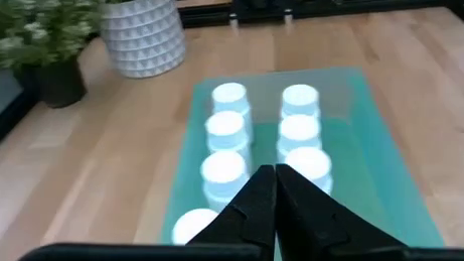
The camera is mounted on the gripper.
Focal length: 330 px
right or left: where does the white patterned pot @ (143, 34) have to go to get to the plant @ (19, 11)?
left
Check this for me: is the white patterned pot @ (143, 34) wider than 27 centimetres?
Nope
